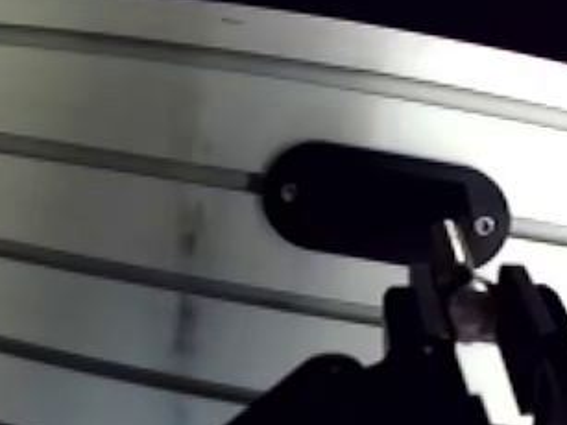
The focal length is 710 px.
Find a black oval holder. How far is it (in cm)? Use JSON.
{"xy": [359, 200], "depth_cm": 28.9}
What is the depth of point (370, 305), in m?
0.317
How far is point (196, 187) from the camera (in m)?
0.301
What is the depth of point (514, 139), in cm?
29.5
